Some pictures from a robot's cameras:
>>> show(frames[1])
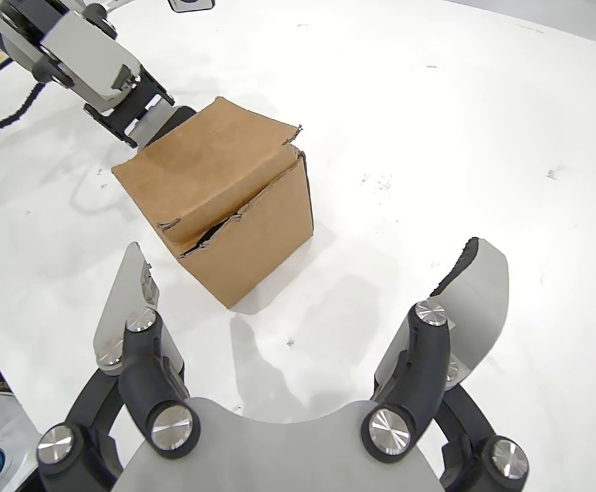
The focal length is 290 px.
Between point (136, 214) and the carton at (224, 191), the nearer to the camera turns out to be the carton at (224, 191).
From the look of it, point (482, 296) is 7.8 centimeters from the camera.
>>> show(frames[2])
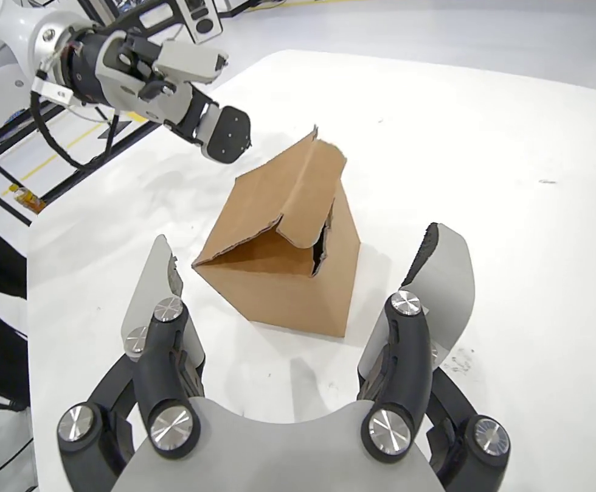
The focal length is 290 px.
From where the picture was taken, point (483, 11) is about 174.6 centimeters away.
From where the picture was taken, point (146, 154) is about 47.4 centimeters away.
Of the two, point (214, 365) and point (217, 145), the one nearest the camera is point (214, 365).
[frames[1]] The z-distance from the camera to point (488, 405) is 16.4 centimeters.
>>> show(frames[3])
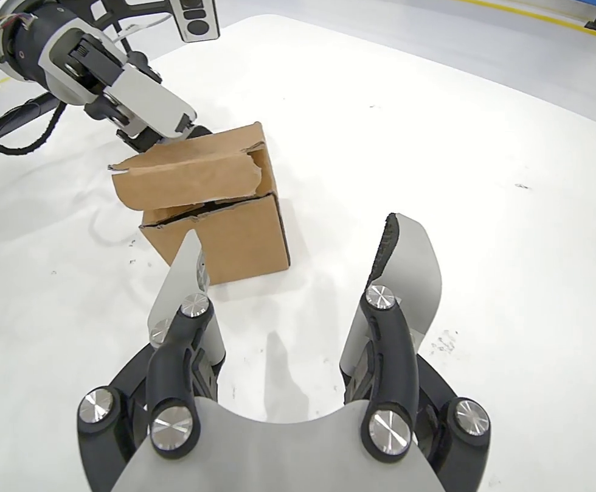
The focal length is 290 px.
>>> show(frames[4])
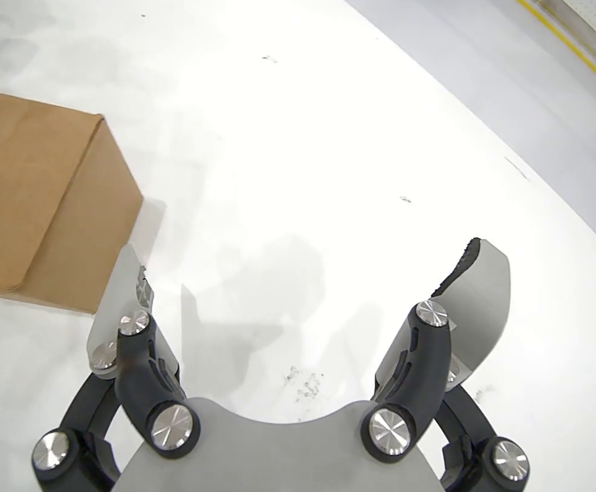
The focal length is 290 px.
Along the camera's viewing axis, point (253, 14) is 27.0 centimeters out.
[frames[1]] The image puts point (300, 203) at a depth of 18.0 centimeters.
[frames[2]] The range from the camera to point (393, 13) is 209.6 centimeters.
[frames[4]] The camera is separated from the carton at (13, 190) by 10.9 centimeters.
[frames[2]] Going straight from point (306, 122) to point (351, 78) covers 11.7 centimeters.
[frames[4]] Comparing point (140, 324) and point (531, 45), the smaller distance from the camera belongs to point (140, 324).
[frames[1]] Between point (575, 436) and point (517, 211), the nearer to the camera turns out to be point (575, 436).
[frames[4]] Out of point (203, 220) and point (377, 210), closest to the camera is point (203, 220).
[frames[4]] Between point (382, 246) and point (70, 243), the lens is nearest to point (70, 243).
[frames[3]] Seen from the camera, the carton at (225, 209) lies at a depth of 17.5 centimeters.
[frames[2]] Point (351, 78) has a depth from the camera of 42.9 centimeters.
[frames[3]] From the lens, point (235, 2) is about 228.9 centimeters away.
